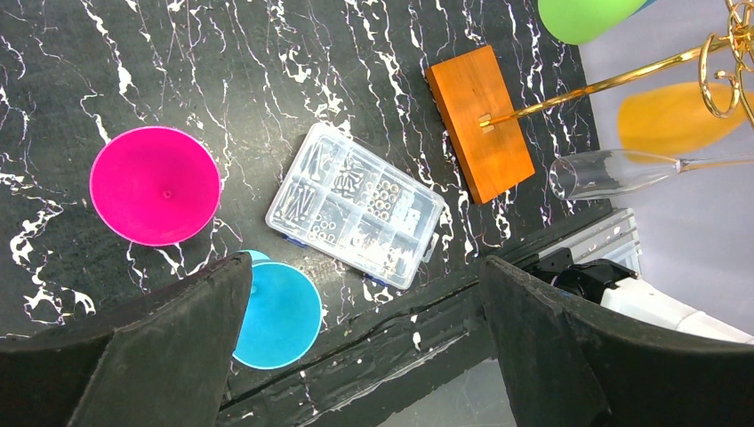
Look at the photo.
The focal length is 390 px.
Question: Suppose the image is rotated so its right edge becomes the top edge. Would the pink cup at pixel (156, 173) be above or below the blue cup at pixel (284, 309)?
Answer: Below

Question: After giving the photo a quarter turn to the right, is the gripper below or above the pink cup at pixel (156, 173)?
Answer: Below

